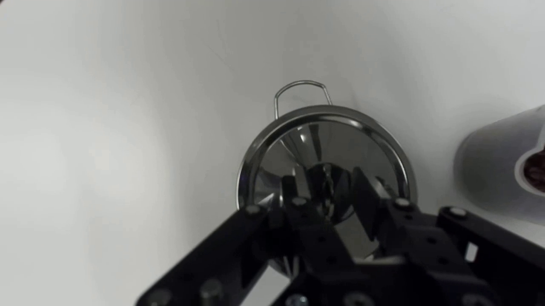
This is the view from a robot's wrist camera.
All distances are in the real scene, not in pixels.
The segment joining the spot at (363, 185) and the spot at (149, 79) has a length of 19.2 centimetres.
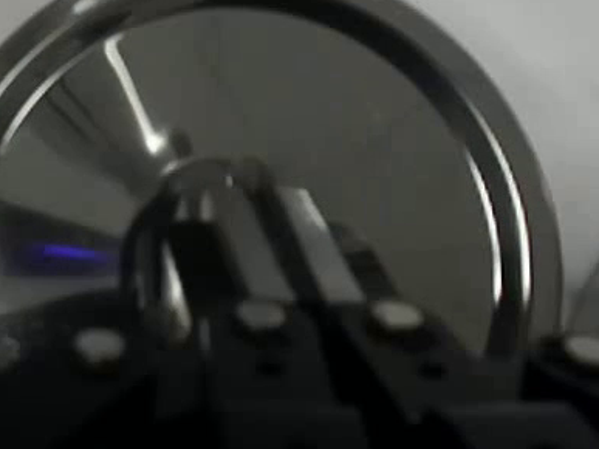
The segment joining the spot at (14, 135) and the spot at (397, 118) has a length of 6.7 centimetres.
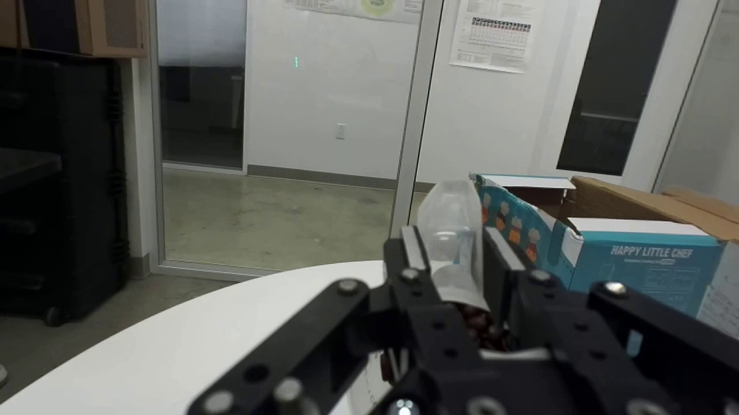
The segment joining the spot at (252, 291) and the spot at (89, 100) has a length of 122.3 centimetres.
